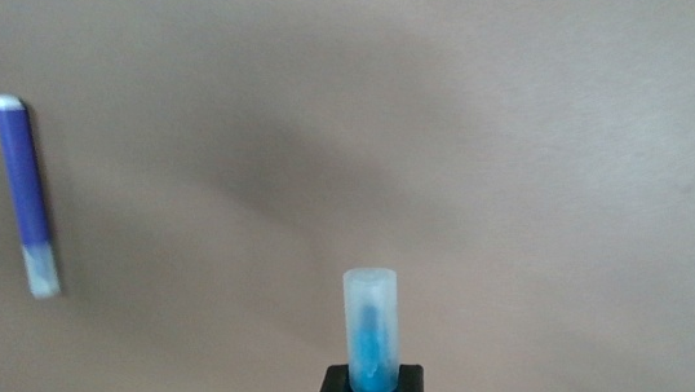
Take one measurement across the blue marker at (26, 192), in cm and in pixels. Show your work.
Actual size ≈ 13.5 cm
Endpoints: (7, 94), (48, 296)
Apparent size = √((48 - 7)² + (296 - 94)²) = 206 px
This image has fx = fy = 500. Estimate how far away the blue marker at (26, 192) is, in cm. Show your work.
Depth = focal length × actual size / apparent size = 500 × 13.5 / 206 = 32.8 cm
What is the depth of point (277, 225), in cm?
32.6
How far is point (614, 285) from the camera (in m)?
0.318
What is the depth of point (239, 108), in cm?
30.8
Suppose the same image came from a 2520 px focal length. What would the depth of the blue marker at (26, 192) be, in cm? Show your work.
Depth = focal length × actual size / apparent size = 2520 × 13.5 / 206 = 165.1 cm
